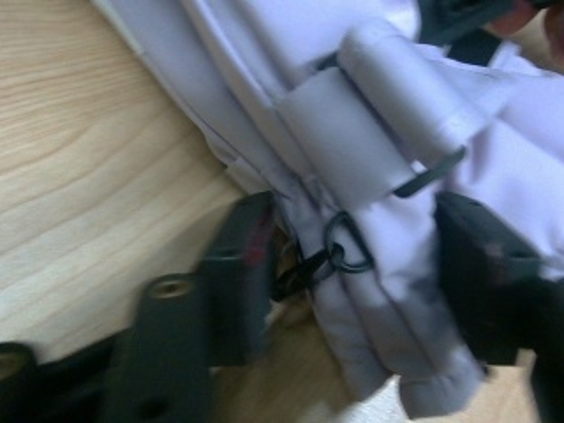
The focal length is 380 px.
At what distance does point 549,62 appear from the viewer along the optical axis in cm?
20.3

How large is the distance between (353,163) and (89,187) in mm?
72

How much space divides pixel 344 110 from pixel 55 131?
0.269 feet

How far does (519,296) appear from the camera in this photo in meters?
0.063

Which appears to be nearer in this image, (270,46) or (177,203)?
(270,46)

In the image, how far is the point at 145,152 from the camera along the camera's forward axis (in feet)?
0.382

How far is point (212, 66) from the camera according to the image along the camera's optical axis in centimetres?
10.1

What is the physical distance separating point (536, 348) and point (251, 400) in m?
0.067

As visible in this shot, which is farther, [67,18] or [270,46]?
[67,18]

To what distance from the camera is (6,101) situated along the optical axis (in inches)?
4.40

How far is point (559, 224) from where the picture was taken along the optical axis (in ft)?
0.313

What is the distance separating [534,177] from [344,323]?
0.224 feet

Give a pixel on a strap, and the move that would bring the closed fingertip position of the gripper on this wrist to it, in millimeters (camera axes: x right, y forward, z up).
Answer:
[342,133], offset (-8, -32, 24)

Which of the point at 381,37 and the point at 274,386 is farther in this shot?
the point at 274,386

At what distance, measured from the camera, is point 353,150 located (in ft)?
0.261

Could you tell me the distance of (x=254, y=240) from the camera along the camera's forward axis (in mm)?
78

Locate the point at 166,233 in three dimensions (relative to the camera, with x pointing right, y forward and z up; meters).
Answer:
(-0.031, 0.108, -0.006)

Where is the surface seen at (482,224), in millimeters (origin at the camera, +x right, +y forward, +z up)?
(42, 76, -3)

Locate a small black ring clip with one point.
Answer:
[344, 245]
